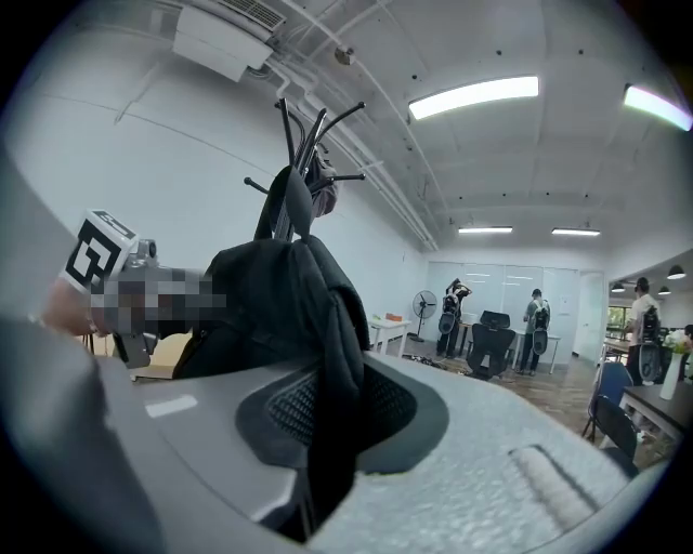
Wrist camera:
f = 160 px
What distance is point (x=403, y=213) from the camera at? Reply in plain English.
In this image, the depth of point (x=403, y=213) is roughly 285cm.
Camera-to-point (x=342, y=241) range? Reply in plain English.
In this image, the depth of point (x=342, y=241) is roughly 229cm.
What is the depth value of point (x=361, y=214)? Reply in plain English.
From the lens, point (x=361, y=214) is about 255cm away.
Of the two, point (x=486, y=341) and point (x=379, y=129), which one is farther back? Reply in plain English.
As for point (x=486, y=341) and point (x=379, y=129), the farther away is point (x=379, y=129).
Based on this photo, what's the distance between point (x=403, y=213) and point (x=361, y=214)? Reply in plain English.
The distance of point (x=403, y=213) from point (x=361, y=214) is about 89cm.
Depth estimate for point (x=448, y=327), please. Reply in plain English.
Along the camera's viewing axis, point (x=448, y=327) is 280cm out.
